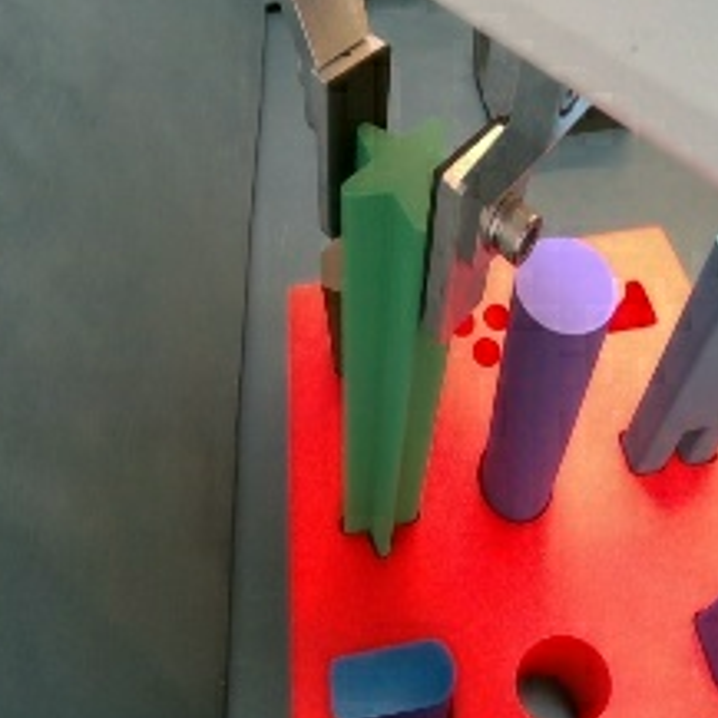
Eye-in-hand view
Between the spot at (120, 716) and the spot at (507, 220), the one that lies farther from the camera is the spot at (120, 716).
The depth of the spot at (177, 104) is 40 cm.
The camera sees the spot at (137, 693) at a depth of 23 cm.
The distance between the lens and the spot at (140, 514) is 26 cm.
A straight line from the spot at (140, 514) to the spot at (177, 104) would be 25 cm long.
